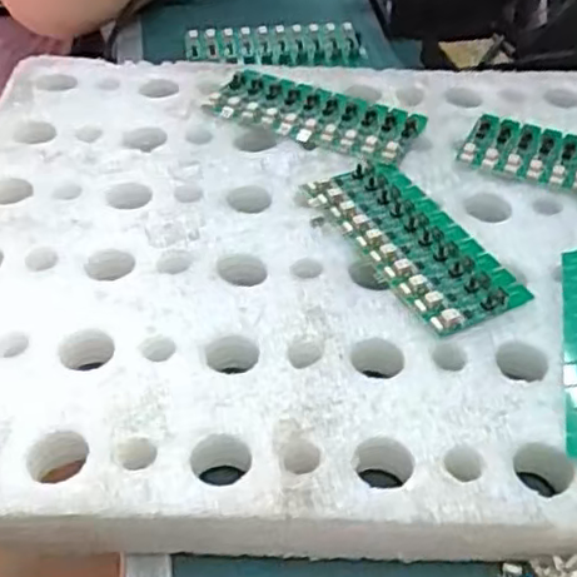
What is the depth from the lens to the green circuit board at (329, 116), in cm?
52.5
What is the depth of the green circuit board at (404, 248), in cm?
44.1
